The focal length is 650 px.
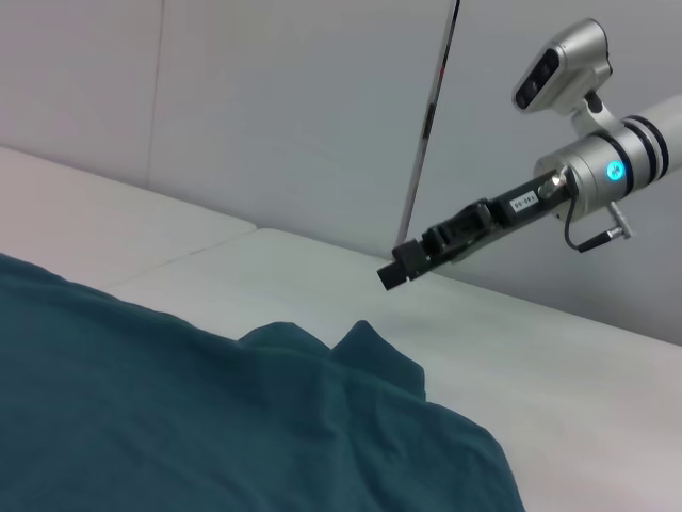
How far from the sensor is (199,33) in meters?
0.835

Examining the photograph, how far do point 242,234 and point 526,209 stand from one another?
0.420 m

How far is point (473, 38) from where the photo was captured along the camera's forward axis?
72.4cm

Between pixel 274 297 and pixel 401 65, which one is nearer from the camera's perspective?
pixel 274 297

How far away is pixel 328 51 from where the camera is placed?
78.3 cm

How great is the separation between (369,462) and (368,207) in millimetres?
462

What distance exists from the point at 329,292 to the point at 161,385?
0.876 feet

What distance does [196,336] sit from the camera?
489 mm

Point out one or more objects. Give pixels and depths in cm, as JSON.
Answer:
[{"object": "shirt", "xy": [214, 428], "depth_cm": 40.1}, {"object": "thin dark pole", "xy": [432, 107], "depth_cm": 75.9}]

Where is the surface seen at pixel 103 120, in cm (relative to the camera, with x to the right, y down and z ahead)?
(-32.4, -19.8, 92.1)

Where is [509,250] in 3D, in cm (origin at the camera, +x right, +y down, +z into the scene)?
(20.9, -1.2, 77.5)

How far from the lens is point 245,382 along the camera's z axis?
451mm

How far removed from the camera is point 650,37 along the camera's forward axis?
0.668 meters

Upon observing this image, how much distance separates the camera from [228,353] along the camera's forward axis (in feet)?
1.571

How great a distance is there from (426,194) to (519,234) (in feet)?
0.389

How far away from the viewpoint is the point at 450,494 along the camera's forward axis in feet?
1.254

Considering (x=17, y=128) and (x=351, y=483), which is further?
(x=17, y=128)

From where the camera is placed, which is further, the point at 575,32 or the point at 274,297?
the point at 274,297
